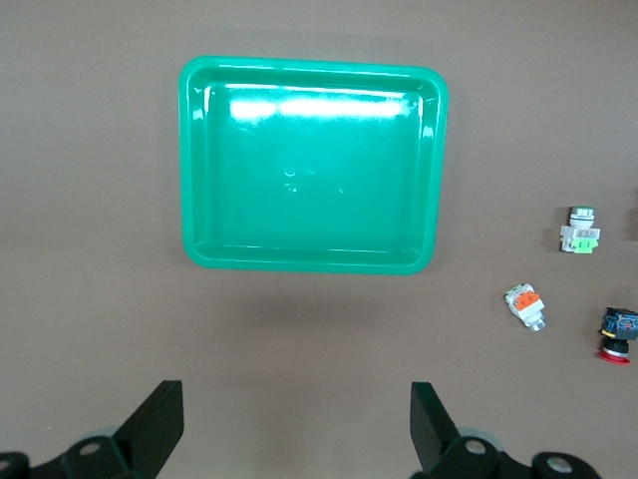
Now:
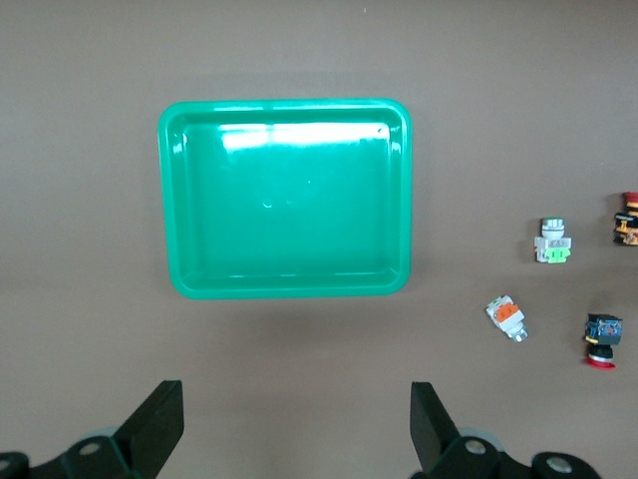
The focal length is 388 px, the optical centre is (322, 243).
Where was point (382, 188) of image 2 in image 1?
[410, 163]
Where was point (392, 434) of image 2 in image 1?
[399, 416]
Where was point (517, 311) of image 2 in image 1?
[538, 300]
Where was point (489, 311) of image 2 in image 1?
[509, 299]
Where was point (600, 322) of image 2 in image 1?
[619, 317]
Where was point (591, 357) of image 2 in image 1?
[606, 351]
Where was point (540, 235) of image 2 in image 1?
[568, 223]
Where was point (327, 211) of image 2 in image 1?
[351, 184]
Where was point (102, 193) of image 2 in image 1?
[114, 149]
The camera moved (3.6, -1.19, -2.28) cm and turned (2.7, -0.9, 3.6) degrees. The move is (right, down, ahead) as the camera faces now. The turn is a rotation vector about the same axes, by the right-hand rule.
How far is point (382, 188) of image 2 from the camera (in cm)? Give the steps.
Same point in image 1: (410, 163)
Lens distortion: small
Corrected for the turn = (410, 163) rotated by (-2.7, 0.9, -3.6) degrees = (411, 176)
Disparity in x = 411 - 382 = 29 px
Pixels from centre = 411 - 322 = 89 px
Depth = (focal length * move right - pixels from centre * move ahead) / disparity = (388 * 3.6 - 89 * (-2.28)) / 29 = (1396.8 - (-202.92)) / 29 = 1599.72 / 29 = 55.2 cm
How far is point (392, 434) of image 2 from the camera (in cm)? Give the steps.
Same point in image 1: (399, 416)
Lens distortion: small
Corrected for the turn = (399, 416) rotated by (-2.7, 0.9, -3.6) degrees = (419, 433)
Disparity in x = 419 - 392 = 27 px
Pixels from centre = 419 - 322 = 97 px
Depth = (focal length * move right - pixels from centre * move ahead) / disparity = (388 * 3.6 - 97 * (-2.28)) / 27 = (1396.8 - (-221.16)) / 27 = 1617.96 / 27 = 59.9 cm
